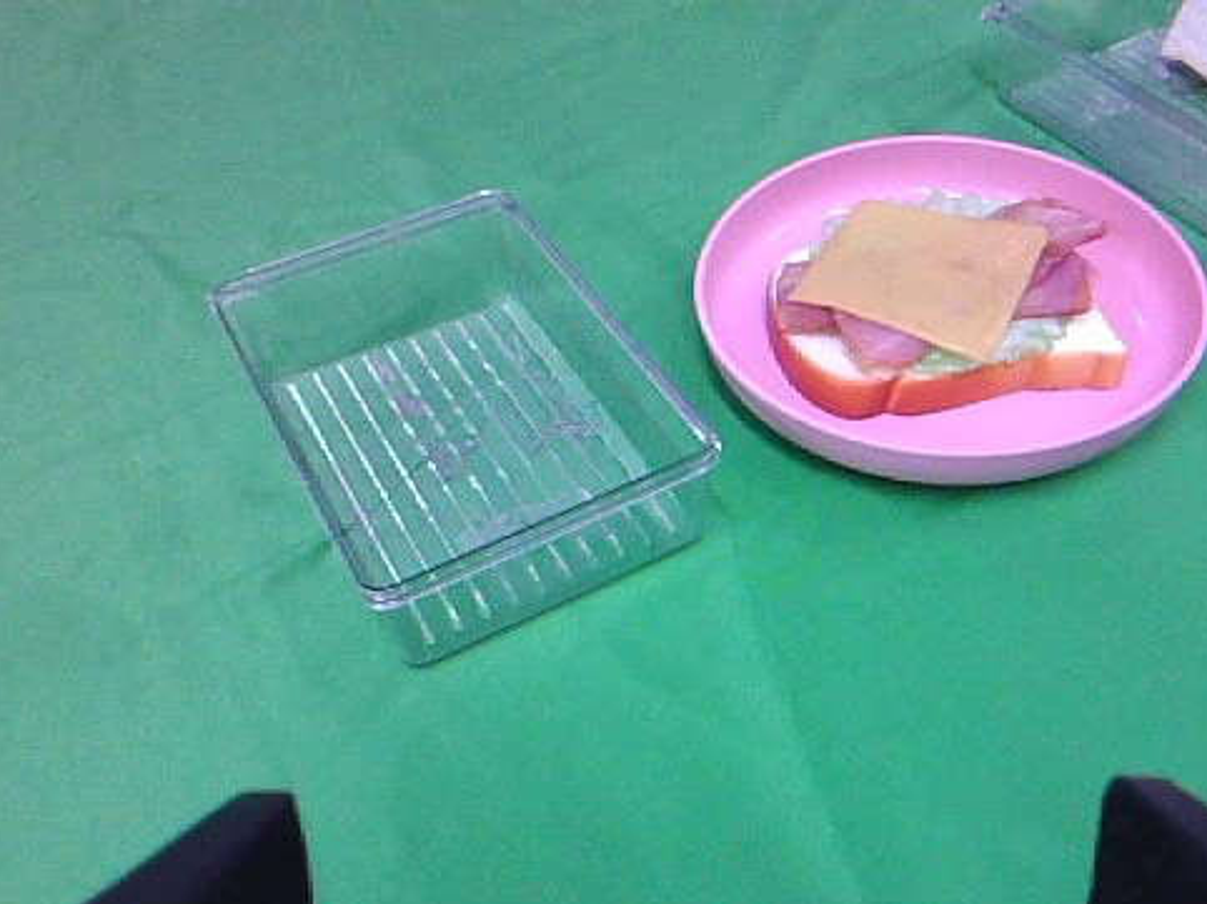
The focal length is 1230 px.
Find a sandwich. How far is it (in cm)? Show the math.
Position in the image: (947, 301)
Endpoints: (770, 325), (1090, 279)
Span in pixels = √((1090 − 770)² + (325 − 279)²) = 323 px
Real span ≈ 13.3 cm
Depth = focal length × real span / span in pixels = 1230 × 13.3 / 323 = 50.6 cm
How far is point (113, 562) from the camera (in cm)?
47.1
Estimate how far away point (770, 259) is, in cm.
56.1
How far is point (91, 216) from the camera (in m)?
0.619
